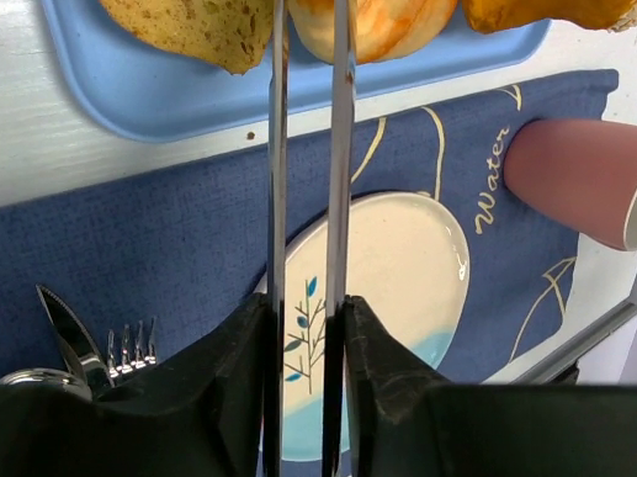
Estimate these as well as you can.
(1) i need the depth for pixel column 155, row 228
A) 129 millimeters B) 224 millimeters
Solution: B
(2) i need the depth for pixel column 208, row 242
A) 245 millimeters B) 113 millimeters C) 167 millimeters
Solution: A
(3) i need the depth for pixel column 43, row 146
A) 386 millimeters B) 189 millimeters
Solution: B
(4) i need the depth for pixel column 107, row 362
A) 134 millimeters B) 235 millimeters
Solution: B
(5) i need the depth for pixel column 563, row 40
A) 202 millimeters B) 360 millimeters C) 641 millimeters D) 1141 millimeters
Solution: B
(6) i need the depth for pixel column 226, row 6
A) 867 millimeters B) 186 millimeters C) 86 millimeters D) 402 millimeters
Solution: B
